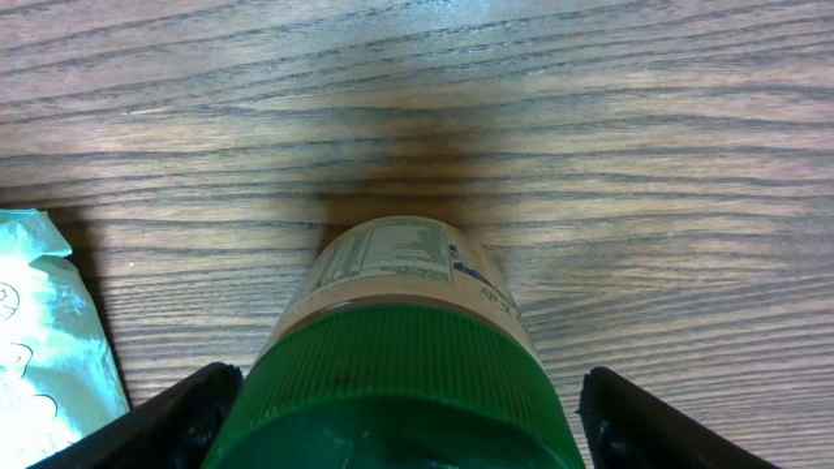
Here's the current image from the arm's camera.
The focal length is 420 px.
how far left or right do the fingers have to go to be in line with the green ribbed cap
0.5 cm left.
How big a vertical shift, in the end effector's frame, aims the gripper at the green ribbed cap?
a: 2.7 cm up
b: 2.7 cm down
a
